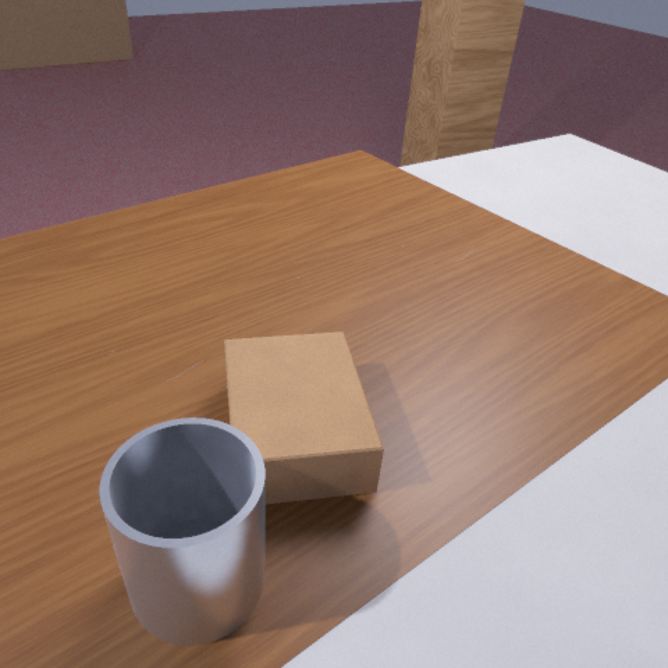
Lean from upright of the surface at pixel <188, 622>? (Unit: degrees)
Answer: 1
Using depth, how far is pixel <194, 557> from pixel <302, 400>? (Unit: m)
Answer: 0.095
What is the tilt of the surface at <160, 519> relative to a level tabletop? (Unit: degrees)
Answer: 89
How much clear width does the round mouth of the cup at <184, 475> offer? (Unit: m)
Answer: 0.043
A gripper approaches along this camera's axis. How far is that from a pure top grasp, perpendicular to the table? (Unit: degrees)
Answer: 53
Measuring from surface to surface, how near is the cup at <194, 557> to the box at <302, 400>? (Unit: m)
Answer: 0.008
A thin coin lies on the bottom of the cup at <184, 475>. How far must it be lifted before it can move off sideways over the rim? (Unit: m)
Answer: 0.050
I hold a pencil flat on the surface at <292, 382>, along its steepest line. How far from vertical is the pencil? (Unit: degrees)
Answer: 90
